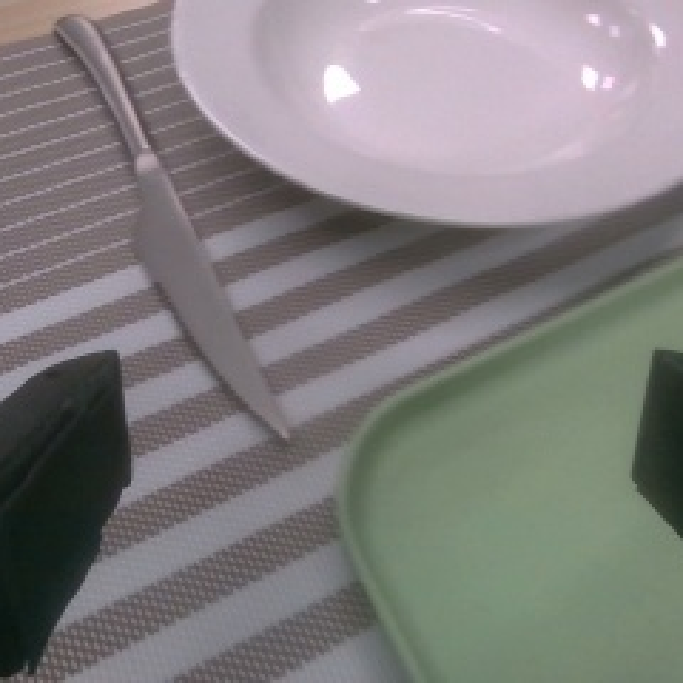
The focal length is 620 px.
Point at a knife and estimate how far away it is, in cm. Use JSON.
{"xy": [186, 257], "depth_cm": 21.0}
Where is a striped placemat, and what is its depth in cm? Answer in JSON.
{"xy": [4, 214], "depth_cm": 22.2}
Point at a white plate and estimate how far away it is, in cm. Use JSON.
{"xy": [456, 98], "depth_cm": 24.7}
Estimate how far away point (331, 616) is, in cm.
15.2
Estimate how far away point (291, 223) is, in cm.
22.0
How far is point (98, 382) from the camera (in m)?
0.08
